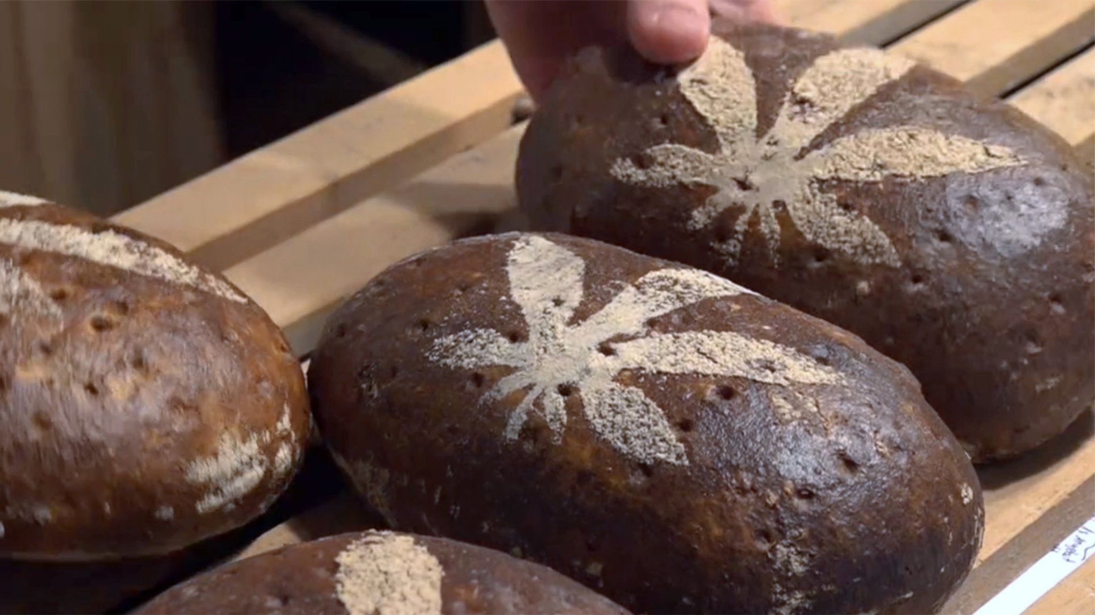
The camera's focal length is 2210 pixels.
How much distance separates the camera from the round bread loaf at pixel (379, 580)?
Answer: 30.6 in
